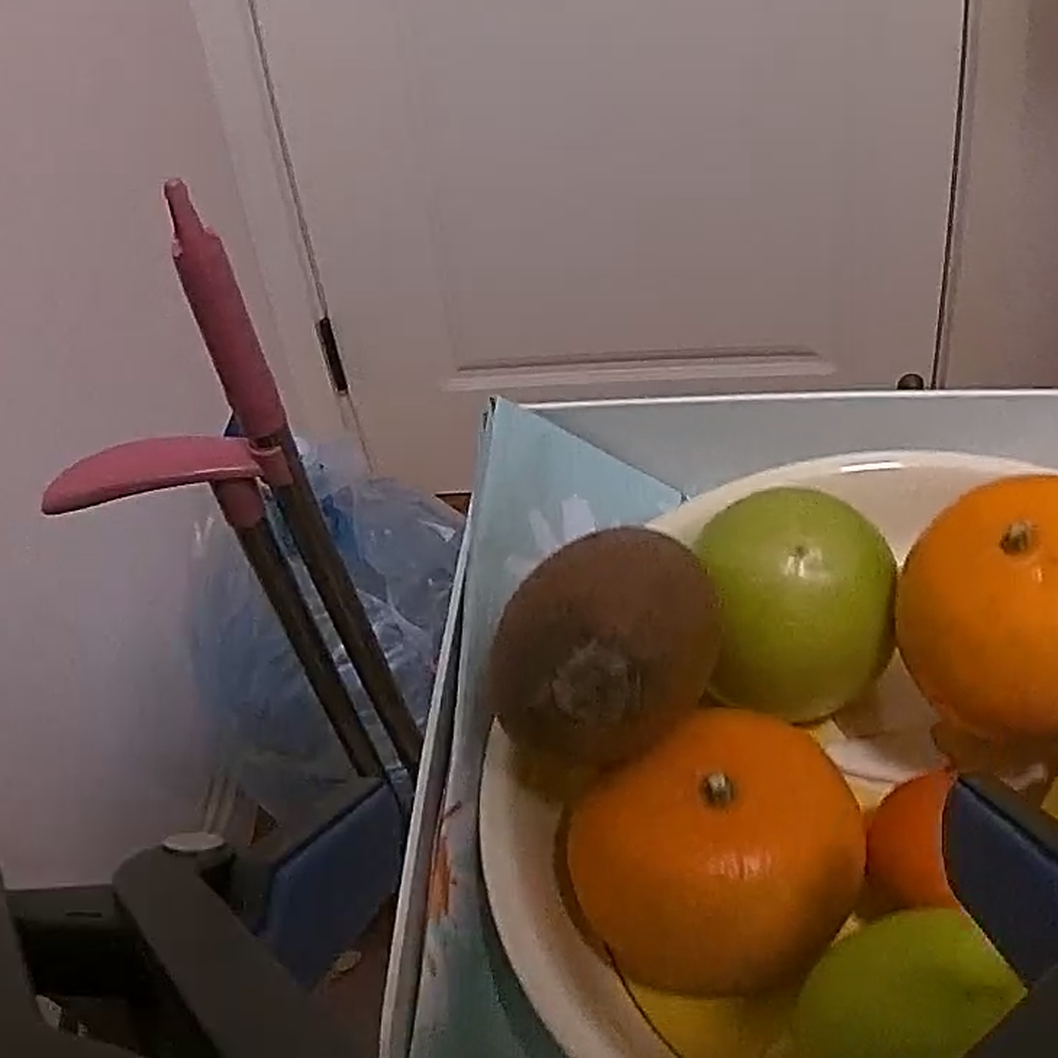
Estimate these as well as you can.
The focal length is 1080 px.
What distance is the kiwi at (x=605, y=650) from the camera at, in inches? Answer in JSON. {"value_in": 7.4}
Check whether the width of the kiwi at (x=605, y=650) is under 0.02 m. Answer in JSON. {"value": false}
